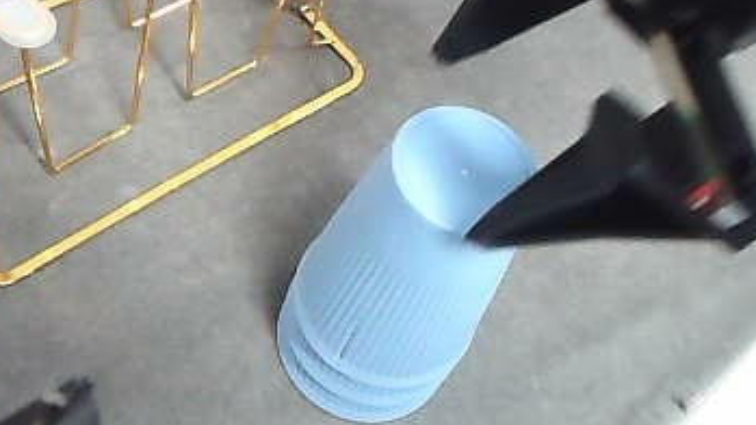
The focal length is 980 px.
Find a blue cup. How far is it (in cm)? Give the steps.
Position in the image: (390, 293)
Edges: (328, 223), (489, 304)
Span in pixels = √((489 - 328)² + (304 - 223)²) = 180 px
Physical span ≈ 7.2 cm
Distance = focal length × physical span / span in pixels = 980 × 7.2 / 180 = 39.2 cm
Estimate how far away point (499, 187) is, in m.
0.35
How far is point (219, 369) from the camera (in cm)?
44.1
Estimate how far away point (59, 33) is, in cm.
51.9
